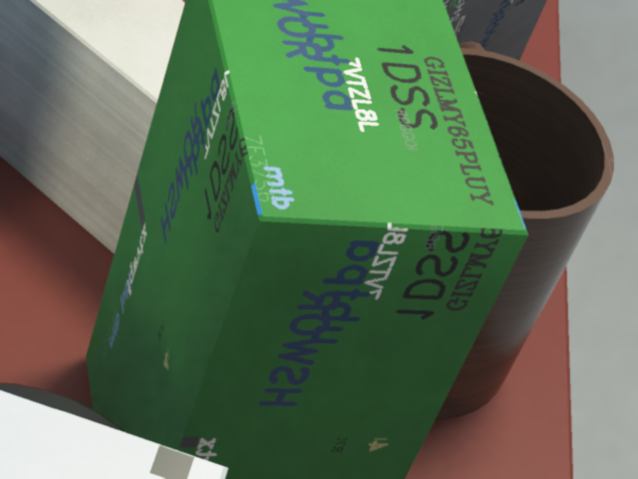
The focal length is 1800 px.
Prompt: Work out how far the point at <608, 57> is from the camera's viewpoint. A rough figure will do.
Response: I'd say 218 centimeters.

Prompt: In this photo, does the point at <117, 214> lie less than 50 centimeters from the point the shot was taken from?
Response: no

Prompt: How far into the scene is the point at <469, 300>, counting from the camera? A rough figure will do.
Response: Maybe 43 centimeters.

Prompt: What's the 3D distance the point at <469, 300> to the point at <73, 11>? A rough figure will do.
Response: Best guess: 20 centimeters.

